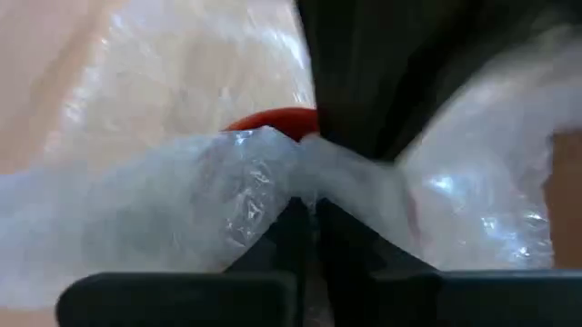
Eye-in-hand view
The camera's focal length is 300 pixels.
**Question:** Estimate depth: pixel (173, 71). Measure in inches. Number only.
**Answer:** 9.0

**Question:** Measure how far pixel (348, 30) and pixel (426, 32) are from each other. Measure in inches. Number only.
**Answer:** 0.8

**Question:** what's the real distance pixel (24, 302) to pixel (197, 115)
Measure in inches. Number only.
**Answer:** 5.7

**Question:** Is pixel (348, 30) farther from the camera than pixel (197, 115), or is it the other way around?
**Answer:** pixel (197, 115)

